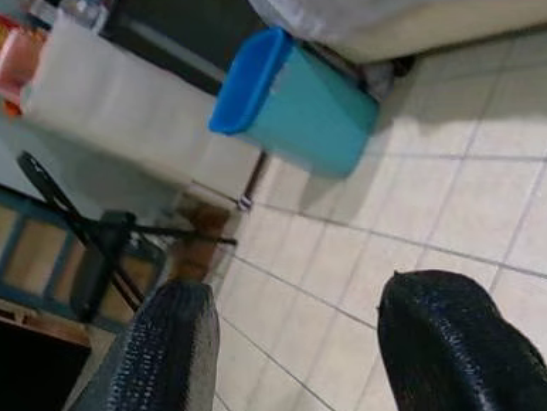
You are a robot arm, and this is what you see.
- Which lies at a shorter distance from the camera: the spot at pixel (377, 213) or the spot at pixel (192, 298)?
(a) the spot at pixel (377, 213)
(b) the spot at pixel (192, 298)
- (b) the spot at pixel (192, 298)
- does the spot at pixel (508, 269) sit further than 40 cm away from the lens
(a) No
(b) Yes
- (b) Yes
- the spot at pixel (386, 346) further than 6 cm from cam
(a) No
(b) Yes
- (b) Yes
